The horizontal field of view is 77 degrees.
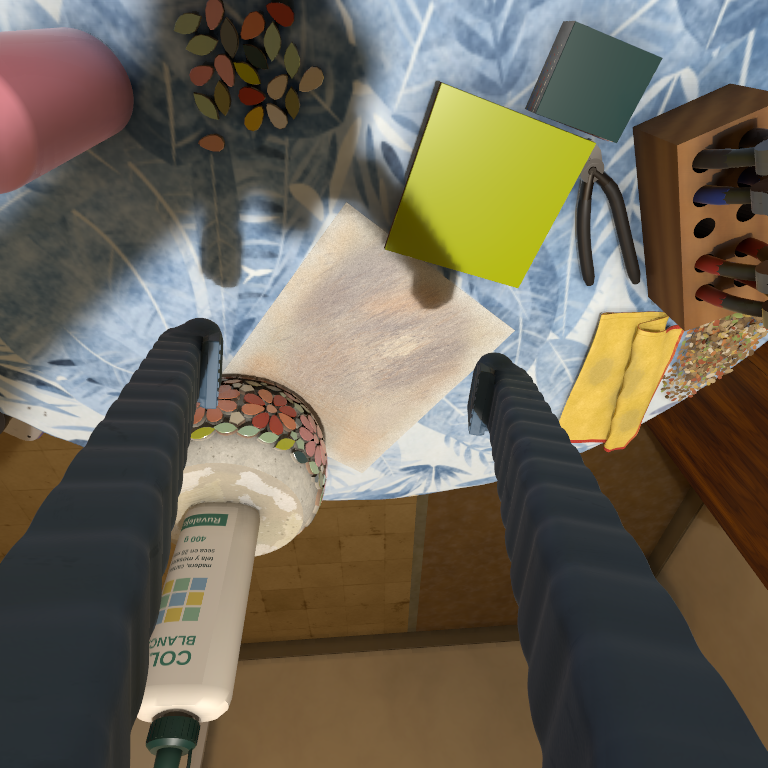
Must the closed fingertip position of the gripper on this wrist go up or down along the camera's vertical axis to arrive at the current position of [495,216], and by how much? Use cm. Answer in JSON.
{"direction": "up", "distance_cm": 14.0}

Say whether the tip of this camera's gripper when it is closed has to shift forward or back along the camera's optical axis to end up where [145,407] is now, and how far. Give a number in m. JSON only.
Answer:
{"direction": "back", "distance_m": 0.150}

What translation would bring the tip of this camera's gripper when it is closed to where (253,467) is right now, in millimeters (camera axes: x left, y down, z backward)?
(102, 85, -155)

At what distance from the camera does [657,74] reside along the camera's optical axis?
0.385m

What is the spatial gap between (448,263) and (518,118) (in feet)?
0.414

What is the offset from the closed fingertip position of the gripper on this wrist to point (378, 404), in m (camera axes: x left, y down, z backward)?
(-0.015, 0.030, -0.273)

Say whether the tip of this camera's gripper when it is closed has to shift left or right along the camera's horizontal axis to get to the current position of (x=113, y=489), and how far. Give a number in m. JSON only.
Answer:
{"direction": "left", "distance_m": 0.036}

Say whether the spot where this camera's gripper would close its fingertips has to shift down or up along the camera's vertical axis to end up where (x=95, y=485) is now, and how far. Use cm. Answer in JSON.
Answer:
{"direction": "down", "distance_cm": 2.8}

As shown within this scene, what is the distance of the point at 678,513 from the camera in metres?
2.036

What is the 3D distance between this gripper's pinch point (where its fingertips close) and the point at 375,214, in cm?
20.1

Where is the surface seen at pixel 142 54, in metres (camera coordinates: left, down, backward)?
(0.177, -0.241, -0.355)

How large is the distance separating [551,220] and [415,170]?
0.426 feet

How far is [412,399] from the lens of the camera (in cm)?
57.4

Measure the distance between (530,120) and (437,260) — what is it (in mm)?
130

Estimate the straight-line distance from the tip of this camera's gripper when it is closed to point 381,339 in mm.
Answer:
222

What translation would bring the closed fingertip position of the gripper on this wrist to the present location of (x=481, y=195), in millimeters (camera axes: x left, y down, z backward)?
(-104, -153, -107)

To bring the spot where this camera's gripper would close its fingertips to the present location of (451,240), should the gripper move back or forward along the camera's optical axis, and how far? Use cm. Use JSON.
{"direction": "forward", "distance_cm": 12.9}

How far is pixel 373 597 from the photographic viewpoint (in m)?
2.311

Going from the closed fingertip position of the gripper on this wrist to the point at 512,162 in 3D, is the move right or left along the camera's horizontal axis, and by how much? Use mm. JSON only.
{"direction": "right", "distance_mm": 126}

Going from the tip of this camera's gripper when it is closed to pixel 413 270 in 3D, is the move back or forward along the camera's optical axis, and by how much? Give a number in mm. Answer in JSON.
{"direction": "forward", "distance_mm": 171}
